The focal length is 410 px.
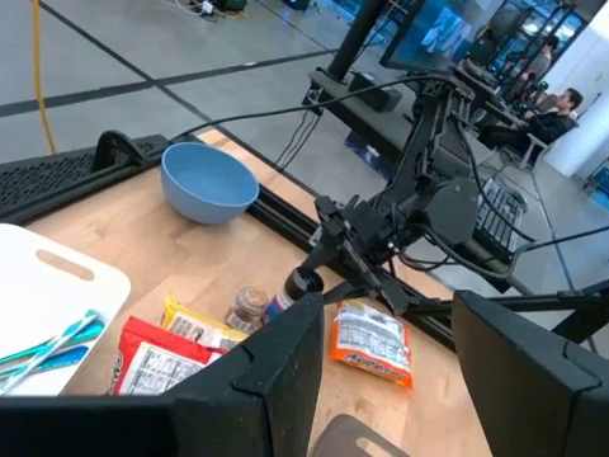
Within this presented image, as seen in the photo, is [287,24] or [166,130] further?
[287,24]

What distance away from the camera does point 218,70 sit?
350.3cm

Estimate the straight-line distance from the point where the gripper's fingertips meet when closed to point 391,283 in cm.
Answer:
38.5

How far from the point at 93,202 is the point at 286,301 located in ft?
0.99

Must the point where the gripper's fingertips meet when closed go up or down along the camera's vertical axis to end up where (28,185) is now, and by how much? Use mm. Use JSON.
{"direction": "up", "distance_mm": 113}

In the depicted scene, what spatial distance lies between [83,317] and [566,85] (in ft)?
18.39

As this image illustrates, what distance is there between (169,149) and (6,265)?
280mm

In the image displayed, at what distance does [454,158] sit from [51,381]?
506mm

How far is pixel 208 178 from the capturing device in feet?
2.32

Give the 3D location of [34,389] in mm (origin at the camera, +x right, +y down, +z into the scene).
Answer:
(-239, 143, 389)

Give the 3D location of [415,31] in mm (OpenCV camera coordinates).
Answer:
(250, -443, 902)

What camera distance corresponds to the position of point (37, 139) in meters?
1.95

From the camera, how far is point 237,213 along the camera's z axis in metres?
0.64

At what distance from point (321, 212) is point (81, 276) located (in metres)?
0.28

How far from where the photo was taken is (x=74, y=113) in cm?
220.2

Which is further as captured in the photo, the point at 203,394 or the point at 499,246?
the point at 499,246

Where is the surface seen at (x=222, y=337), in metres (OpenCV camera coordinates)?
(-0.071, 0.095, 0.368)

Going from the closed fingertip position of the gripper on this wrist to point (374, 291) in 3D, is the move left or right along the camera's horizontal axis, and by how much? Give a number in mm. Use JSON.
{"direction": "right", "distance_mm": 64}

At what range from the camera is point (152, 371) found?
33.0cm

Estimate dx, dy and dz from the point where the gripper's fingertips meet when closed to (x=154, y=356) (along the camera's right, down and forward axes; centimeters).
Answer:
(-13.8, 7.9, 22.4)

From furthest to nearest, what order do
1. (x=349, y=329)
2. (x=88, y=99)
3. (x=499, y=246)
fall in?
(x=88, y=99) → (x=499, y=246) → (x=349, y=329)

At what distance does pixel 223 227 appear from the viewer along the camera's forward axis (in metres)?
0.68

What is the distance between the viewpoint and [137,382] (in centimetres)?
32.9

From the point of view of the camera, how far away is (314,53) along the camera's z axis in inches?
191.86

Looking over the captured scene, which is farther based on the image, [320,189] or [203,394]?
[320,189]

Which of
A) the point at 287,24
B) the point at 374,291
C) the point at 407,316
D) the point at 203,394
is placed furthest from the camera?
the point at 287,24

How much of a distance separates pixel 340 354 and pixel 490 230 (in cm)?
59.7
